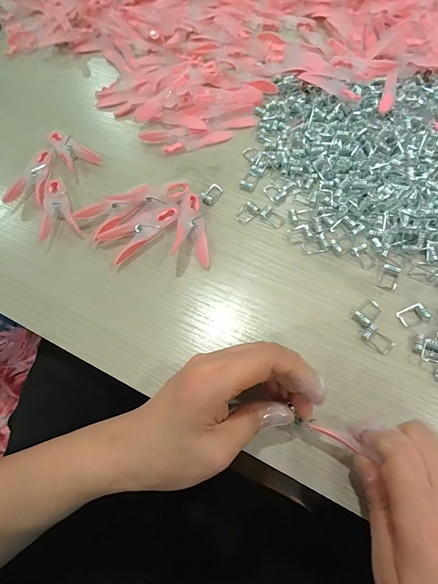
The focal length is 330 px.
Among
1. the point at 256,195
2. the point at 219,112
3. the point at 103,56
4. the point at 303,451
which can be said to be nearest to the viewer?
the point at 303,451

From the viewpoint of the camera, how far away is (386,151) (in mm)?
324

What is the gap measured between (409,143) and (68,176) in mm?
358

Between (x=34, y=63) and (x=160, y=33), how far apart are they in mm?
196

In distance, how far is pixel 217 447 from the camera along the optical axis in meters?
0.188

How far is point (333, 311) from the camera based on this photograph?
0.272 m

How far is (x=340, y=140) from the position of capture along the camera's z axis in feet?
1.094

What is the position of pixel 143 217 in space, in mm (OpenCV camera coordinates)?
(-73, -73, 322)

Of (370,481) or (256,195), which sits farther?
(256,195)

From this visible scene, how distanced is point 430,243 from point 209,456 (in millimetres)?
252

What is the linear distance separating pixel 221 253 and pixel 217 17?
0.386 m

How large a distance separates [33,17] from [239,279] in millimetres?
568

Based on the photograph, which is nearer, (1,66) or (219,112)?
(219,112)

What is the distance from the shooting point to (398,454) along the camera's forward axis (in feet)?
0.550

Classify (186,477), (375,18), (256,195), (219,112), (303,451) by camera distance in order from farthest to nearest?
(375,18) → (219,112) → (256,195) → (303,451) → (186,477)

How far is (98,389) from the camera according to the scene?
1.096 feet

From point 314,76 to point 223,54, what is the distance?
5.17 inches

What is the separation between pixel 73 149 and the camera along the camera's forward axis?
0.375 m

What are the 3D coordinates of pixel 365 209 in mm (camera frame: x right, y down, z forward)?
(137, -77, 303)

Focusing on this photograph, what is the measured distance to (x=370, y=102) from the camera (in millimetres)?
353

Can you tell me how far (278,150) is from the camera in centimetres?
34.8

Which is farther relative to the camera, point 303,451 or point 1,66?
point 1,66

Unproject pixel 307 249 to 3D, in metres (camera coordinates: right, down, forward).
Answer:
(0.081, -0.039, 0.299)
